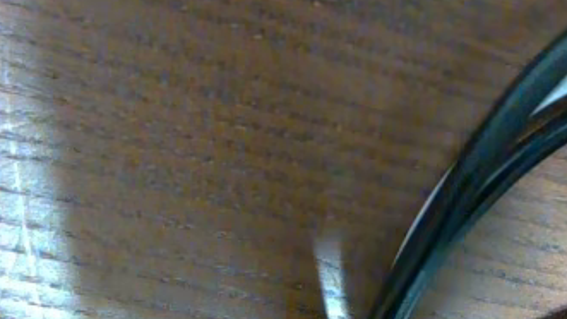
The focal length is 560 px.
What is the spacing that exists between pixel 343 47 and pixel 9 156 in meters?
0.048

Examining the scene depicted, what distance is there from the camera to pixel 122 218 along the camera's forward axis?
0.276ft

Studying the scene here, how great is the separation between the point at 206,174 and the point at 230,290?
20 millimetres

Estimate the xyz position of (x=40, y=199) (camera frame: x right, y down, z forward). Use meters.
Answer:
(-0.034, 0.006, 0.083)

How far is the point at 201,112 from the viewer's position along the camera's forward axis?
0.262 ft

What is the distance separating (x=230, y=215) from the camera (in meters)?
0.085

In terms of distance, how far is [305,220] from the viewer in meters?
0.085

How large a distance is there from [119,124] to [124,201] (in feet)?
0.037

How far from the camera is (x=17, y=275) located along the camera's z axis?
0.087 m

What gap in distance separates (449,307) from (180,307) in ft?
0.145

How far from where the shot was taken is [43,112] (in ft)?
0.260

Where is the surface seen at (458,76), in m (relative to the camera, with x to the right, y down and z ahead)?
(0.025, -0.012, 0.079)

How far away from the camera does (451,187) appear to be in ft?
0.271

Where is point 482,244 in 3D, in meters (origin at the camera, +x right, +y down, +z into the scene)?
(0.033, 0.014, 0.087)

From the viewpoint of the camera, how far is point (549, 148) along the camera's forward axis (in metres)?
0.081

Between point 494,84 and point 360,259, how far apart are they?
0.111 feet

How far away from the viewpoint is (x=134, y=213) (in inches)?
3.31
